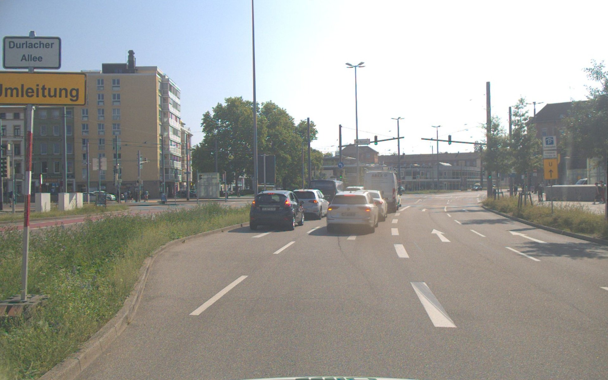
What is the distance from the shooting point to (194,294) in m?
7.41

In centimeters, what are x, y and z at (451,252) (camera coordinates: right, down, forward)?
(353, 156, 1267)

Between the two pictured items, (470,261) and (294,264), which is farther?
(470,261)

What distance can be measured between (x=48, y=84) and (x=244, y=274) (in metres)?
4.96

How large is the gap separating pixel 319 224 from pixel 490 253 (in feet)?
32.8

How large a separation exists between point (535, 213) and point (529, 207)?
1827mm

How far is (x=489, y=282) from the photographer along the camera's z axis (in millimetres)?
8678

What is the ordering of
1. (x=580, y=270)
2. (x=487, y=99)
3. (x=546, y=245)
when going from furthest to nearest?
1. (x=487, y=99)
2. (x=546, y=245)
3. (x=580, y=270)

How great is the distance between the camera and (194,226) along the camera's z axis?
15681mm

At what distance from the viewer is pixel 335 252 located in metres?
12.5

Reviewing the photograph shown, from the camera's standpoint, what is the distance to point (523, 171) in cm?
2902

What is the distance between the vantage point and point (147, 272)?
873cm

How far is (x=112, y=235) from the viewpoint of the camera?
1080 centimetres

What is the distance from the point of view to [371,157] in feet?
161

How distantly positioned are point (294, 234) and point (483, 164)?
2622 centimetres

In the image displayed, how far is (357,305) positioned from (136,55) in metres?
4.00

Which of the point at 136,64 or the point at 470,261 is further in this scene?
the point at 470,261

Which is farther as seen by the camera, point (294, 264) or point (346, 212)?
point (346, 212)

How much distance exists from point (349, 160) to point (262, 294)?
42311 millimetres

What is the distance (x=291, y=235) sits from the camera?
664 inches

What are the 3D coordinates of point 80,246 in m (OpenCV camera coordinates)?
(-4.31, 1.07, 9.64)

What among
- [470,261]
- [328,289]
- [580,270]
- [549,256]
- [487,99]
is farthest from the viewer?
[487,99]

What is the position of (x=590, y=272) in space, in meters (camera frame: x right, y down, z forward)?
(5.32, 1.55, 9.66)
